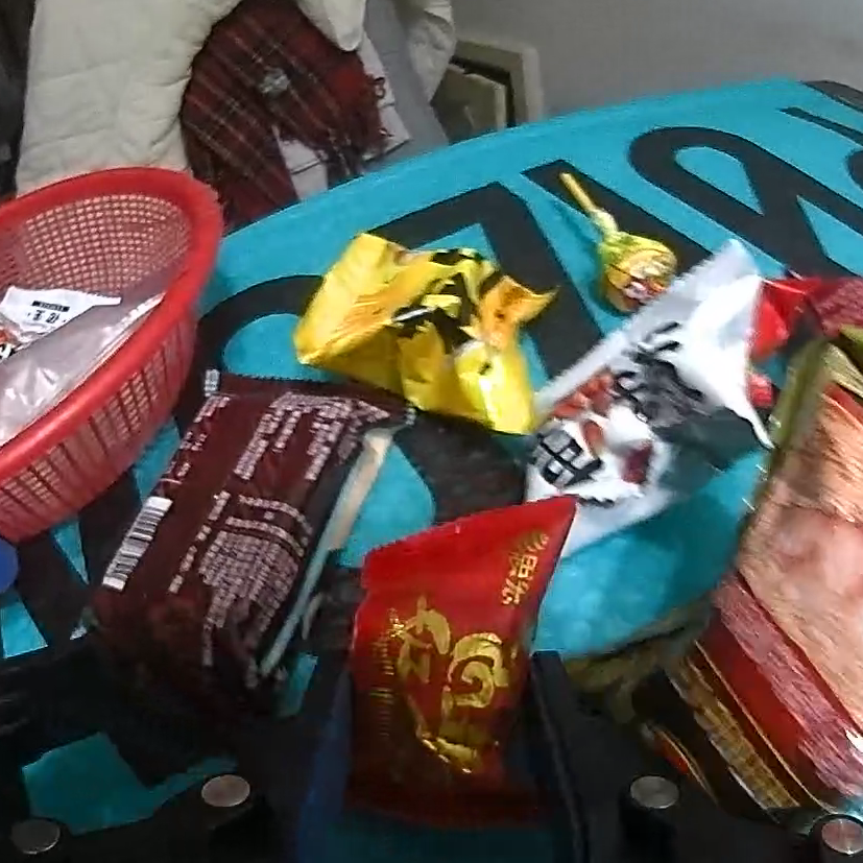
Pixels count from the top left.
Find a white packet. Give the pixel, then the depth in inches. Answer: <653, 404>, 4.9 inches
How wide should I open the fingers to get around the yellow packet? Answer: 2.4 inches
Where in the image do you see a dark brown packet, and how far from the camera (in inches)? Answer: <246, 540>, 5.6 inches
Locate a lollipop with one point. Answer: <627, 273>
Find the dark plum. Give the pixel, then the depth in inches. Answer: not in the image
